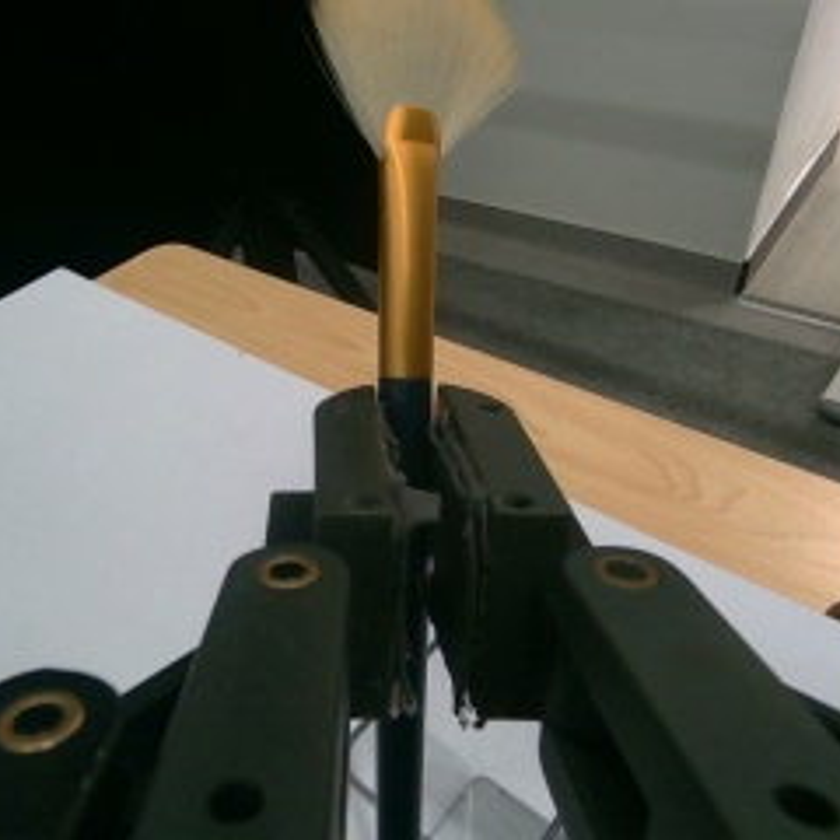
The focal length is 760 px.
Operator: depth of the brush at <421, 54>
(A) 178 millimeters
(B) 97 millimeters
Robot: B
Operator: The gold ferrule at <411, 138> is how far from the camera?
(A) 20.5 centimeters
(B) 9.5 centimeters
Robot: B
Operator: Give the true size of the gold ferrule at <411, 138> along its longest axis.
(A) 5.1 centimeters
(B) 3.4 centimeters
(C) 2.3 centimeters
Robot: B
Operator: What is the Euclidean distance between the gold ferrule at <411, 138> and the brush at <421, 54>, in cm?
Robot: 1.1 centimeters
